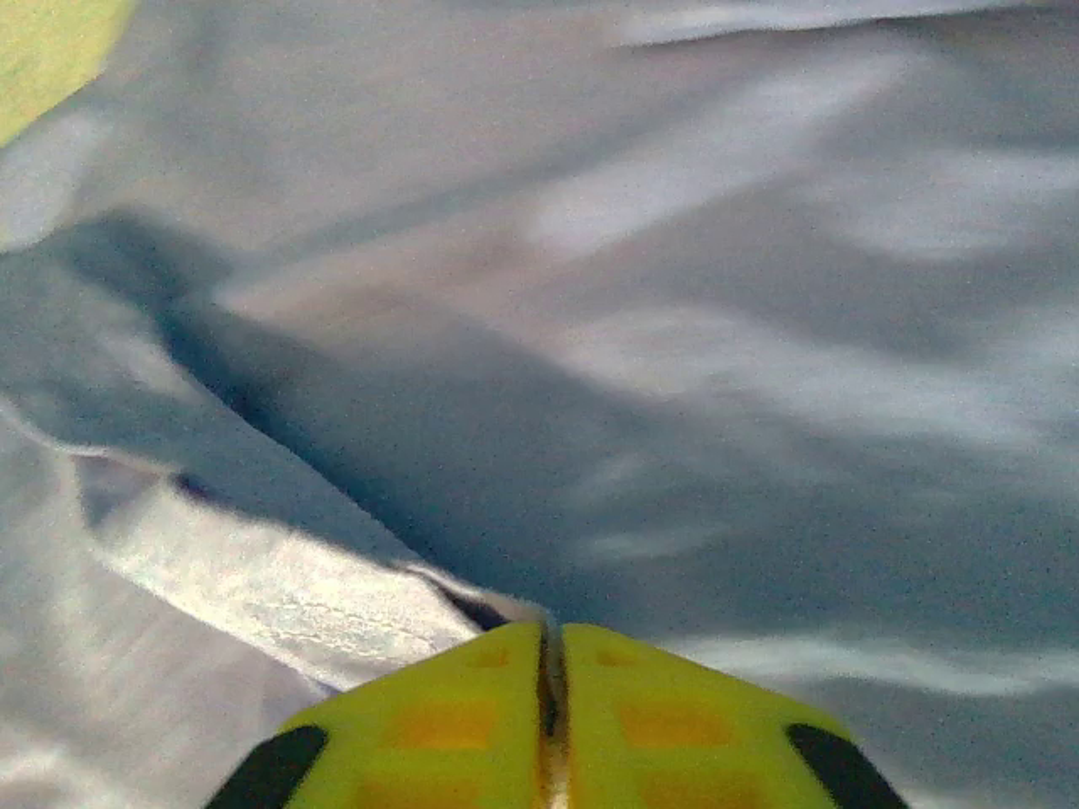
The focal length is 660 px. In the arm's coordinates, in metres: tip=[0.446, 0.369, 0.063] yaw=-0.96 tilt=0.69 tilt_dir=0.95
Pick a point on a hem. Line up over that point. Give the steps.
Hem: pixel (287, 599)
Spot straight below the gripper: (609, 617)
Gap right in the image: about -0.066 m
Gap up in the image: about 0.003 m
Image right, in the arm's axes = (cos(yaw), sin(yaw)) = (cos(-0.96), sin(-0.96)) = (0.574, -0.819)
Image up, in the arm's axes = (-sin(yaw), cos(yaw)) = (0.819, 0.574)
Move = gap right * image right + gap up * image up = -0.066 * (0.574, -0.819) + 0.003 * (0.819, 0.574) = (-0.035, 0.056) m
New position = tip + move = (0.446, 0.369) + (-0.035, 0.056) = (0.411, 0.425) m
Length of the move = sqrt((-0.035)^2 + 0.056^2) = 0.066 m
Lined up to begin with (within 0.02 m)? 0.066 >= 0.02, so no
